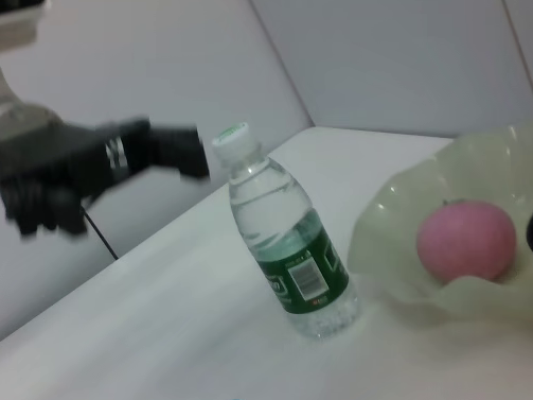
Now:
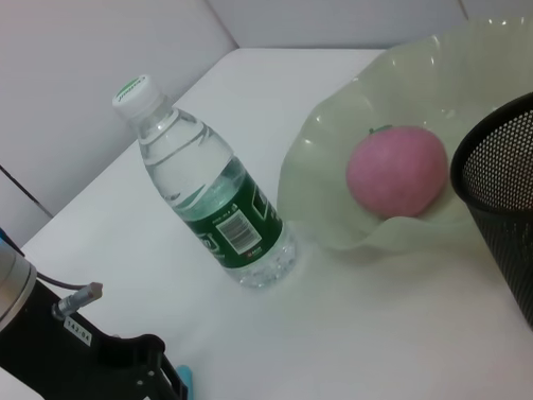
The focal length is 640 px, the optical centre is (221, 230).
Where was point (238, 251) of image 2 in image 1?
[305, 298]
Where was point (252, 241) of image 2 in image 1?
[320, 289]
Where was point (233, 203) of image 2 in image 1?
[307, 250]
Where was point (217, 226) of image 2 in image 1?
[289, 270]
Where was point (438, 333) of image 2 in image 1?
[496, 394]
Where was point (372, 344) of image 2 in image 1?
[429, 398]
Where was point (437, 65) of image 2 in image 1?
[512, 153]
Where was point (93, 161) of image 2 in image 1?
[164, 212]
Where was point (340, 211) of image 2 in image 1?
[407, 273]
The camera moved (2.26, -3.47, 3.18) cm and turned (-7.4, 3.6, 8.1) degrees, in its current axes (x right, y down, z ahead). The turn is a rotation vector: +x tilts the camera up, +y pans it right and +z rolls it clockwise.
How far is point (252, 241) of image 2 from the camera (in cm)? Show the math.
In image 1: (320, 289)
Lens distortion: small
Corrected for the turn = (320, 289) rotated by (7.4, -3.6, -8.1) degrees = (280, 195)
Shift in y = 195 - 241 = -46 px
Pixels from centre = 195 - 230 = -35 px
Depth = (focal length × move down - pixels from centre × move ahead) / shift = (640 × (-3.47) - (-35) × 3.18) / (-46) = (-2220.8 - (-111.3)) / (-46) = -2109.5 / (-46) = 45.9 cm
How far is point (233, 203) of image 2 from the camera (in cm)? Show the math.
In image 1: (307, 250)
Lens distortion: small
Corrected for the turn = (307, 250) rotated by (7.4, -3.6, -8.1) degrees = (263, 158)
Shift in y = 158 - 203 = -45 px
Pixels from centre = 158 - 230 = -72 px
Depth = (focal length × move down - pixels from centre × move ahead) / shift = (640 × (-3.47) - (-72) × 3.18) / (-45) = (-2220.8 - (-228.96)) / (-45) = -1991.84 / (-45) = 44.3 cm
